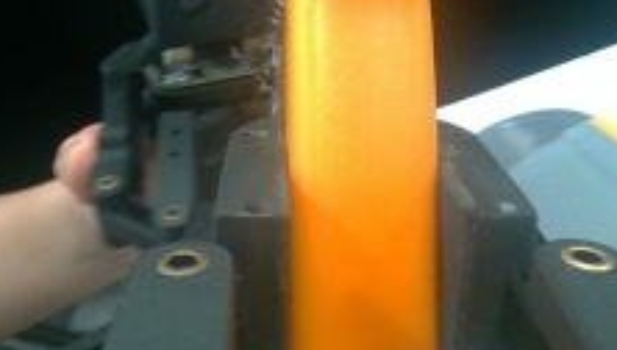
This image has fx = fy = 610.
**Question:** I need the actual distance from the surface at (323, 81) to the surface at (498, 6), not the on-screen one.
A: 8061 mm B: 1009 mm C: 4032 mm D: 2017 mm
**Answer:** B

**Question:** Estimate the camera's range to the surface at (509, 209).
A: 16 mm B: 77 mm C: 36 mm
**Answer:** B

**Question:** What is the direct line distance between the surface at (31, 229) and the surface at (504, 12)?
A: 435 mm B: 882 mm
**Answer:** B

**Question:** Please estimate how far the surface at (198, 134) lies from the surface at (509, 209).
A: 268 mm B: 127 mm C: 28 mm D: 60 mm
**Answer:** B

**Question:** between the surface at (31, 229) and the surface at (140, 143) which is further from camera
A: the surface at (31, 229) B: the surface at (140, 143)
**Answer:** A

**Question:** The surface at (323, 81) — depth?
A: 80 mm B: 126 mm
**Answer:** A

**Question:** Which of these two is further from the camera: the surface at (504, 12), the surface at (198, 134)?
A: the surface at (504, 12) B: the surface at (198, 134)
**Answer:** A

**Question:** Under 430 mm from the camera, the surface at (498, 6)?
A: Yes B: No
**Answer:** B

